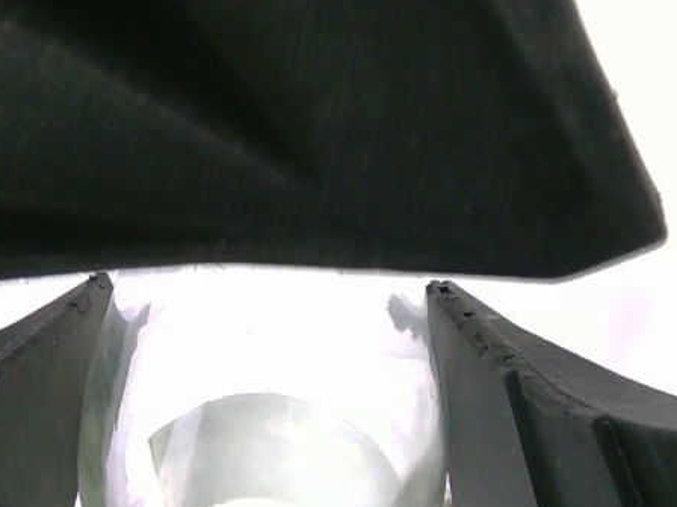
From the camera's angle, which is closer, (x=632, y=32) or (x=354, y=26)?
(x=354, y=26)

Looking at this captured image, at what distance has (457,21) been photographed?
4.0 cm

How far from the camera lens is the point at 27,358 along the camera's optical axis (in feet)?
0.316

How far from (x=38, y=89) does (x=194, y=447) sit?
0.081 metres

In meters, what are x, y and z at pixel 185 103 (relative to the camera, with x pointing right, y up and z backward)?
(-0.011, 0.011, -0.042)

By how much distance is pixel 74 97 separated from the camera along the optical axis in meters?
0.040

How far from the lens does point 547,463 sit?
82mm

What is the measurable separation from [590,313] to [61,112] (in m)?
0.287

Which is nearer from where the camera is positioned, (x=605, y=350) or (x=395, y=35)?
(x=395, y=35)

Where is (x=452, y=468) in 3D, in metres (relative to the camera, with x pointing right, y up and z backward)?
(0.024, -0.045, -0.128)

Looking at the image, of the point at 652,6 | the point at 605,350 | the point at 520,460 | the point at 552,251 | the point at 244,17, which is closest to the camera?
the point at 244,17

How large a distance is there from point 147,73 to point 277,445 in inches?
3.18

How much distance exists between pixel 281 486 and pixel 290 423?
0.011m

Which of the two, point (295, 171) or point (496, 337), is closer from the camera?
point (295, 171)

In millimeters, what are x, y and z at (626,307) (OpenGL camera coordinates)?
(130, -24, -277)

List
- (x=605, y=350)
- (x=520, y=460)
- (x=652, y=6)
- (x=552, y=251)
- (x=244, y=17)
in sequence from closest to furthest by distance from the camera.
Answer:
(x=244, y=17) < (x=552, y=251) < (x=520, y=460) < (x=652, y=6) < (x=605, y=350)

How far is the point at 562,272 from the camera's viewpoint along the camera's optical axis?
0.209 feet

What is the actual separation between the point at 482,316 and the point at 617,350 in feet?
0.635

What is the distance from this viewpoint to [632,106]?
0.853 ft

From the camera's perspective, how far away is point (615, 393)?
0.272ft

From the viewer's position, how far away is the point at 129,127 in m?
0.042

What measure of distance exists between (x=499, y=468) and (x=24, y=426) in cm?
7.8

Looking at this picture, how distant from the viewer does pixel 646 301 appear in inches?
10.62
